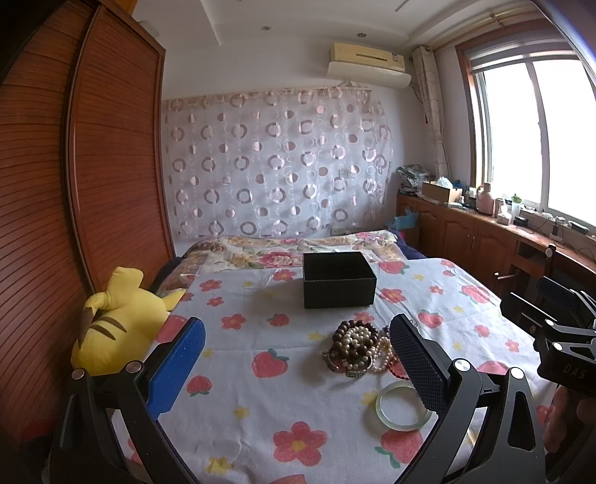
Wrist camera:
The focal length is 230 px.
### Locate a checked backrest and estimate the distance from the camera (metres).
I can't find the checked backrest in this picture.

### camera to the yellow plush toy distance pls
0.46 m.

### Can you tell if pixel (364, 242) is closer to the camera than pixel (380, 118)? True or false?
True.

